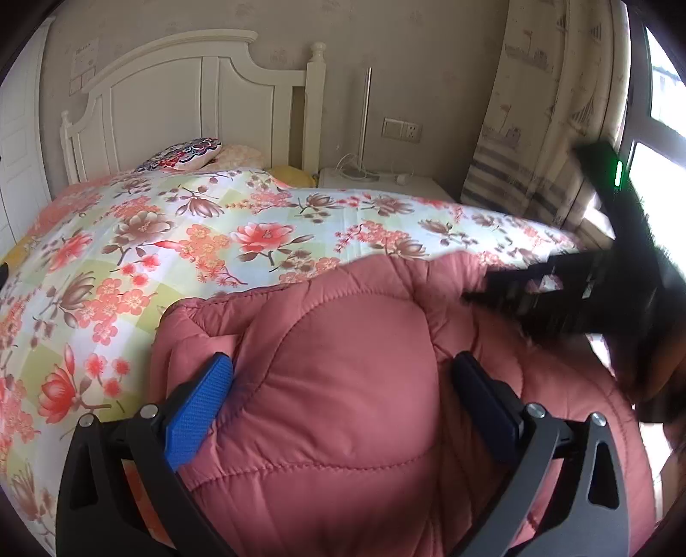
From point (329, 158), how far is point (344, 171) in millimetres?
102

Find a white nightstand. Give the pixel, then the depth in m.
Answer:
[386,182], 0.994 m

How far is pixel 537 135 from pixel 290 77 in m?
0.950

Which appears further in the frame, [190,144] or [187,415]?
[190,144]

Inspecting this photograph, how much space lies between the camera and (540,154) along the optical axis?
60.2 cm

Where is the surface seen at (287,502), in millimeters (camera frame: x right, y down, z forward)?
(-19, 76, 66)

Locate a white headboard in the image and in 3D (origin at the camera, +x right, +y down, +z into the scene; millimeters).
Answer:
(180, 99), at (-707, -800, 787)

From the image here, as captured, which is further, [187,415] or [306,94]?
[306,94]

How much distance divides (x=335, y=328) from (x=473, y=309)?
0.076 m

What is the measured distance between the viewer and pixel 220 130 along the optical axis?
91.6cm

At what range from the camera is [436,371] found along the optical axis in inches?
4.08

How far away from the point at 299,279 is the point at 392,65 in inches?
42.25

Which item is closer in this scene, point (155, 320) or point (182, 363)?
point (182, 363)

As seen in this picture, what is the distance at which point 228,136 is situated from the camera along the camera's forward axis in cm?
94.2

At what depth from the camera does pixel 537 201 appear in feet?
2.220

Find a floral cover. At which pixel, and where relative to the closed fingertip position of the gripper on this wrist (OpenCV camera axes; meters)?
(215,232), offset (-0.163, -0.099, 0.177)

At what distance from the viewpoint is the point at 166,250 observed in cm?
24.6

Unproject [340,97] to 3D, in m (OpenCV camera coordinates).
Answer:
(-0.008, -0.761, 0.904)

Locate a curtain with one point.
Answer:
[545, 120]

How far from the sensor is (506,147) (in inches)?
29.40

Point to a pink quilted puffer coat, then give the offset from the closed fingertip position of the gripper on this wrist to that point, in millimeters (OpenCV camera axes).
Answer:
(352,386), offset (4, 3, -39)

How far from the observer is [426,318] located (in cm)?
12.4
